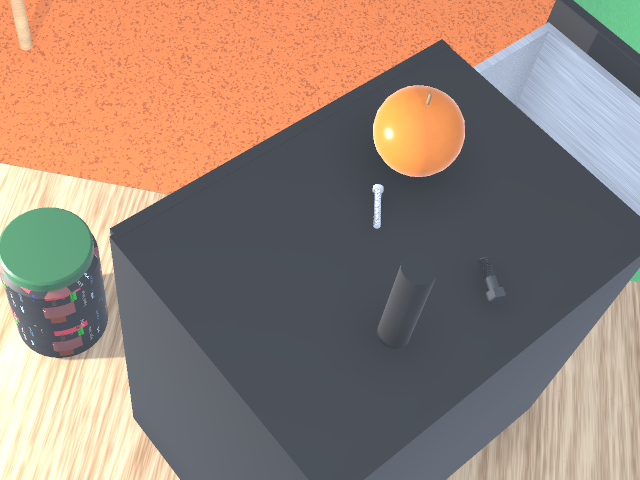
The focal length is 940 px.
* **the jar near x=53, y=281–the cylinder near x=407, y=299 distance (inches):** 15.0
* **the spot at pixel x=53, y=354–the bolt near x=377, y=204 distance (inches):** 16.4
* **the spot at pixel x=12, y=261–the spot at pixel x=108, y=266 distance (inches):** 7.1
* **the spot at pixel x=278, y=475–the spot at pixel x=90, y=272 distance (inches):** 12.6
